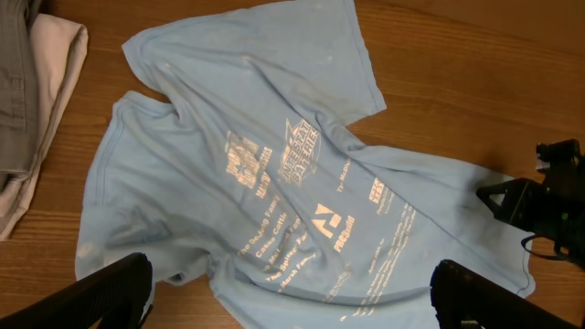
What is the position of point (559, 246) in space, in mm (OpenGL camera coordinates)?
(337, -102, -372)

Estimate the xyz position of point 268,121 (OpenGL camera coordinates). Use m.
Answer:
(-0.037, 0.064, -0.427)

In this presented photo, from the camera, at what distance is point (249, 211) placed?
0.406 metres

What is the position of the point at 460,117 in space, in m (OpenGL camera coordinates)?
(0.289, 0.084, -0.514)

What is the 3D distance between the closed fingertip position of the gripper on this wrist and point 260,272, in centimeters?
32.6

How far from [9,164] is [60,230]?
10.3 cm

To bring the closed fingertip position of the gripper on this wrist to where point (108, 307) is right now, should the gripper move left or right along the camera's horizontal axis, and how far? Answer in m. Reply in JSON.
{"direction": "left", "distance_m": 0.046}

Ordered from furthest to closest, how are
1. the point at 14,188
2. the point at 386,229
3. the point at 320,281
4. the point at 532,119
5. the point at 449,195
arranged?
the point at 532,119 → the point at 449,195 → the point at 386,229 → the point at 320,281 → the point at 14,188

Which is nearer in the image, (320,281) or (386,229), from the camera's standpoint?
(320,281)

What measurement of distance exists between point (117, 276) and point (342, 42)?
0.468 meters

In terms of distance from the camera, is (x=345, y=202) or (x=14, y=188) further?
(x=345, y=202)

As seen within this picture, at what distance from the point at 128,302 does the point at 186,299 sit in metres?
0.335

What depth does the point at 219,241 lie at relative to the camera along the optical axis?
0.393 meters

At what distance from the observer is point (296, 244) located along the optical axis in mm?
418

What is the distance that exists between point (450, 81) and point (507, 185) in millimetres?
199

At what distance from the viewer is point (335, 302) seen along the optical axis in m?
0.424

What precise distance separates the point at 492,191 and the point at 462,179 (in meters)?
0.048

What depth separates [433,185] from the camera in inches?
19.12

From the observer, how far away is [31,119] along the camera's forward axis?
0.304 m

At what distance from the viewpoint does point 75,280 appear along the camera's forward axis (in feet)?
1.148

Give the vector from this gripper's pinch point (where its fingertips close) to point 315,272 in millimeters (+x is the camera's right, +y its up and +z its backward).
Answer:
(32, -118, -325)

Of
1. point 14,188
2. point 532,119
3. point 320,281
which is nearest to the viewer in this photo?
point 14,188

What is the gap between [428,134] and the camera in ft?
1.621

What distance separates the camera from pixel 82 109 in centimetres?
37.0

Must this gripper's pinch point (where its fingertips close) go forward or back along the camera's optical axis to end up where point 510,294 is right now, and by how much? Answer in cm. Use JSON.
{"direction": "back", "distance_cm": 2.6}

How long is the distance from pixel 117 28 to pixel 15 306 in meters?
0.354

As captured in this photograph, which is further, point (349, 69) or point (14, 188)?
point (349, 69)
